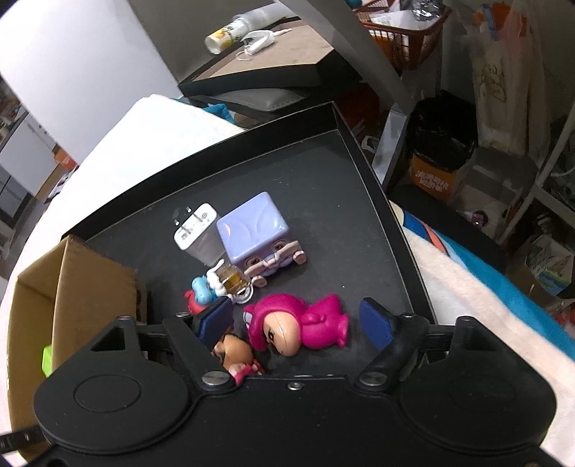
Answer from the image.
Q1. whats closer to the camera the black tray at pixel (x=373, y=187) or the lined waste bin at pixel (x=443, y=132)
A1. The black tray

Q2. depth of the red basket at pixel (x=402, y=36)
Roughly is fine.
A2. 28 centimetres

Q3. Given the surface at (x=81, y=310) and the surface at (x=374, y=309), return the one closer to the camera.
A3. The surface at (x=374, y=309)

